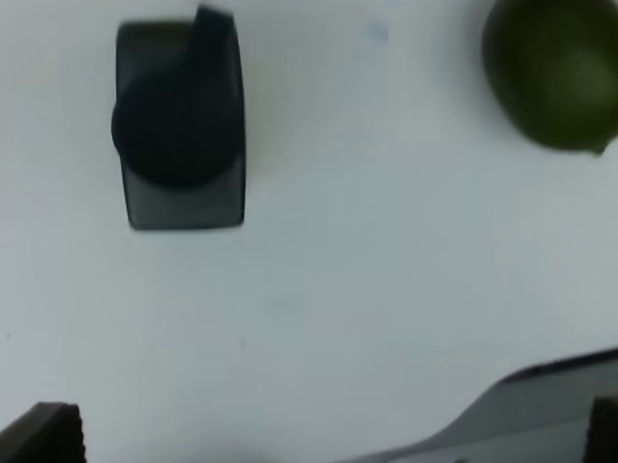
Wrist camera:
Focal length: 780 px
how far away is the spot at pixel [431, 308] from the camera in this shot
Its depth is about 357 mm.
how far away is the spot at pixel [61, 106] from the camera in this shot
Its depth is about 326 mm.
how far away is the spot at pixel [454, 194] from the camera in this shot
Its depth is about 350 mm.
how far away is the spot at pixel [351, 76] from the camera in this shot
Its depth is about 338 mm.
how far away is the spot at pixel [501, 54] from the camera in this shot
Its depth is about 301 mm.
how far away is the spot at pixel [601, 5] from the camera in this shot
Its depth is about 287 mm.
how about the spot at pixel [4, 396], is it farther than 600 mm from the camera
No.
Tell me the distance between the spot at pixel [351, 76] and the spot at pixel [4, 396].
203 mm or so.
